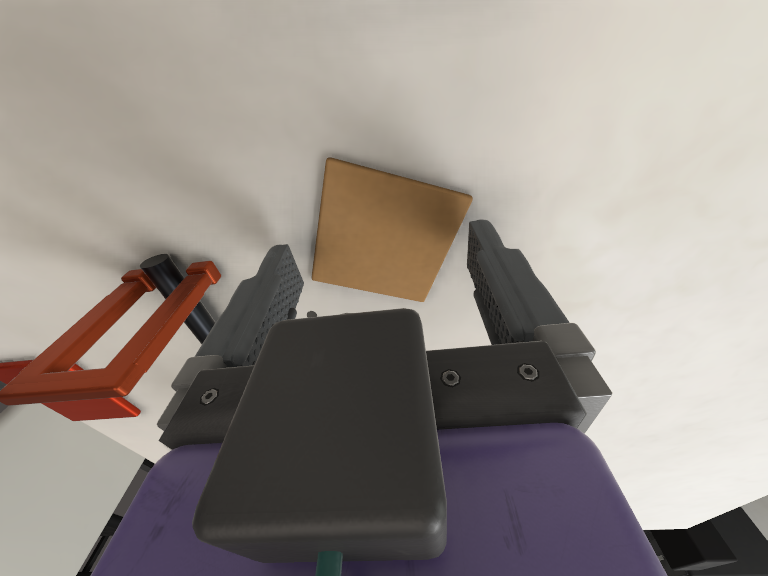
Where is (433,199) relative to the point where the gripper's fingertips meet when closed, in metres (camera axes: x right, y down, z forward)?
(0.029, -0.029, -0.004)

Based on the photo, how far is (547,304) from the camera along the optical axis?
93 mm

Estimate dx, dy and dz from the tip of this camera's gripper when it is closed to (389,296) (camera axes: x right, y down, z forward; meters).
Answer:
(0.006, 0.025, 0.047)

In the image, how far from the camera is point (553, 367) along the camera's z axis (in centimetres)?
6.6

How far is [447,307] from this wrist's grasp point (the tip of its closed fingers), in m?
0.080

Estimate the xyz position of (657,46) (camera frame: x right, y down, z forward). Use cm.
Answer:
(11.2, -9.9, 11.6)

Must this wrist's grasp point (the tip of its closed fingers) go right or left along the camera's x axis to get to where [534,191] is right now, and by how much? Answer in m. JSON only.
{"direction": "right", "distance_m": 0.084}

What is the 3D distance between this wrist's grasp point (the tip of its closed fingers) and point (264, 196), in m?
0.072

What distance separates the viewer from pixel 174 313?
0.493 feet

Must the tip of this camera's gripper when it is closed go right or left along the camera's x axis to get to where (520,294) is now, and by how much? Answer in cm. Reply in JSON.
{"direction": "right", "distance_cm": 4.9}

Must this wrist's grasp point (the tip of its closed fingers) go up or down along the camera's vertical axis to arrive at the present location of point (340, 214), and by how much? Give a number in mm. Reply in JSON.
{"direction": "up", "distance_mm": 23}

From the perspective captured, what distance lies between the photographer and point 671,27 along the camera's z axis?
0.113 m

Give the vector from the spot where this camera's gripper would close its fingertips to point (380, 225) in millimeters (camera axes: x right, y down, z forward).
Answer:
(0, -17, 6)

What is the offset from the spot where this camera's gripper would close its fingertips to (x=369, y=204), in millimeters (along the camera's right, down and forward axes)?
(-6, -27, -2)

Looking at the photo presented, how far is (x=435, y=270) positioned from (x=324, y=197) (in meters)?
0.081

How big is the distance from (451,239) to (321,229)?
3.01 inches

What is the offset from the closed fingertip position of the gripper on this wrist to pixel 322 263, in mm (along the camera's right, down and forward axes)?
(-37, 3, 23)

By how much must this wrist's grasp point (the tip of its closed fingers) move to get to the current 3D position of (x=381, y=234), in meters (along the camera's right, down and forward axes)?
(0.001, -0.013, 0.009)

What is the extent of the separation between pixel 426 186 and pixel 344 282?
3.17 inches

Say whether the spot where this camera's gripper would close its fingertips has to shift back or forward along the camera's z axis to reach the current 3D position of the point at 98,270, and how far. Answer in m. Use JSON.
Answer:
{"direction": "forward", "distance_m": 0.033}
